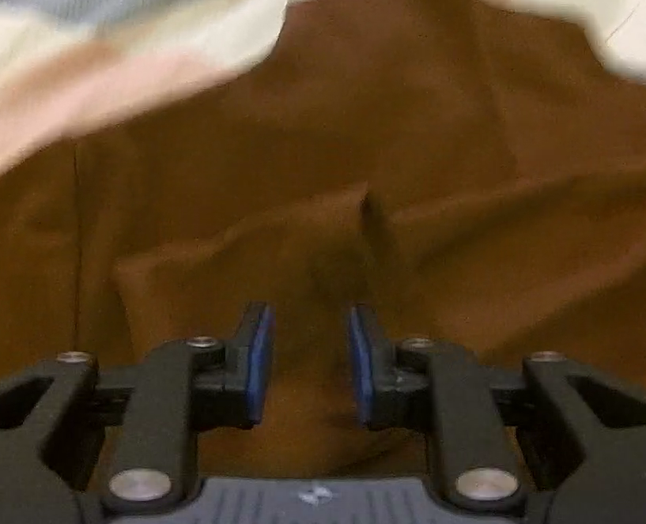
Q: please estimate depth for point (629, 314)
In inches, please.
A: Point (629, 314) has a depth from the camera of 7.9 in.
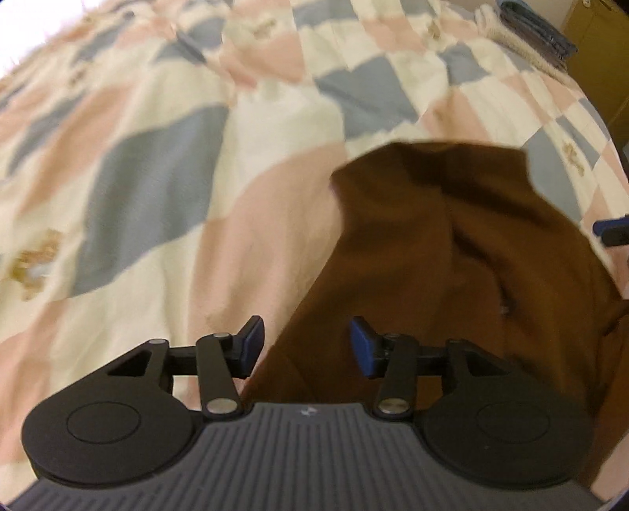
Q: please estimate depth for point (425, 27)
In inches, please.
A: Point (425, 27) has a depth from the camera of 15.6 in.
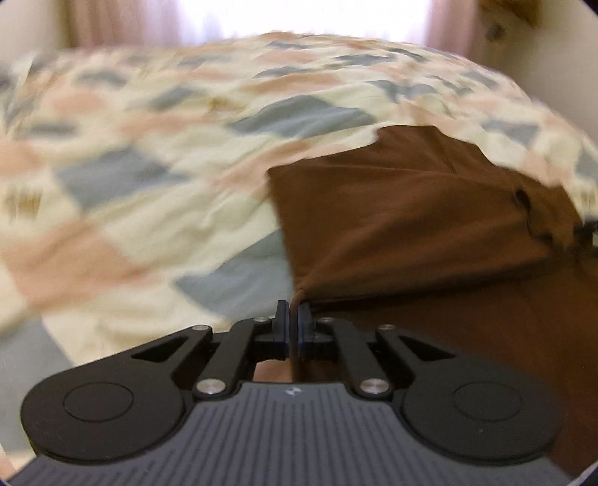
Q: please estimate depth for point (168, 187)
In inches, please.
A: Point (168, 187) has a depth from the camera of 10.6 in.
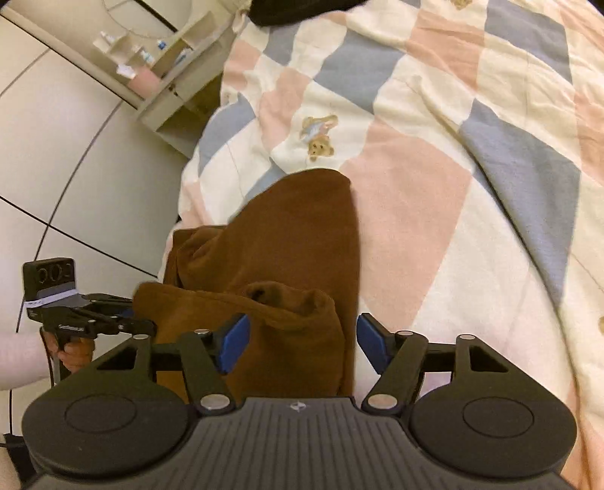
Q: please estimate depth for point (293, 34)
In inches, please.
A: Point (293, 34) has a depth from the camera of 17.3 in.
